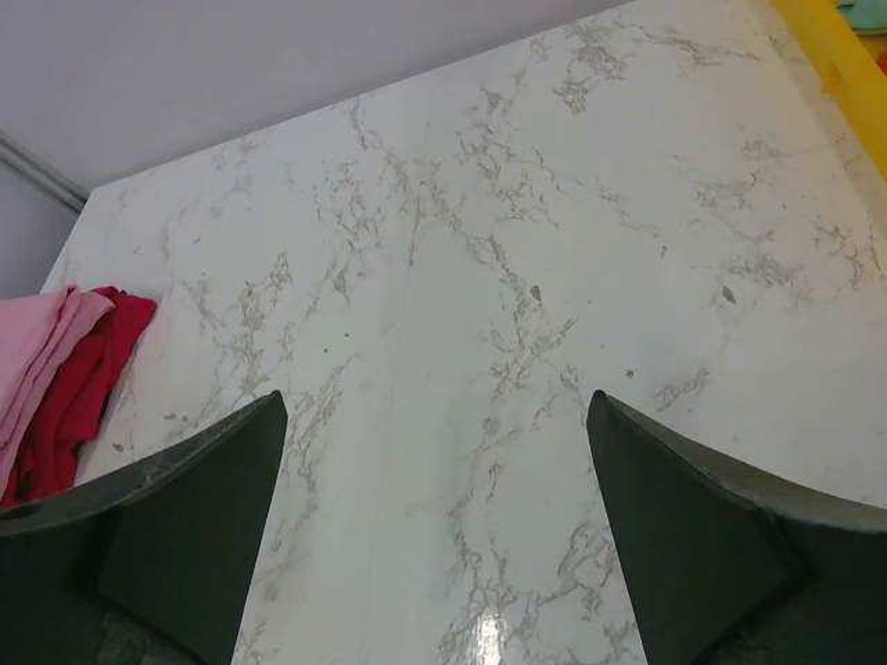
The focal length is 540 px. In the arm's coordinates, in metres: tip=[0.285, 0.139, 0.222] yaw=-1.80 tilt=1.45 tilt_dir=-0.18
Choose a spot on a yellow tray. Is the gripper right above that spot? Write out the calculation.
Yellow tray: pixel (841, 56)
Where the gripper would land: (589, 547)
Offset right in the image ≈ 0.206 m
Offset up in the image ≈ 0.253 m
Image right, in the arm's axes = (cos(yaw), sin(yaw)) = (cos(-1.80), sin(-1.80)) = (-0.227, -0.974)
Image up, in the arm's axes = (-sin(yaw), cos(yaw)) = (0.974, -0.227)
Move = offset right × image right + offset up × image up = 0.206 × (-0.227, -0.974) + 0.253 × (0.974, -0.227) = (0.200, -0.258) m
Goal = tip + move = (0.285, 0.139) + (0.200, -0.258) = (0.485, -0.119) m
Distance to move = √(0.200² + (-0.258)²) = 0.326 m
Lined up (within 0.02 m)? 0.326 ≥ 0.02, so no
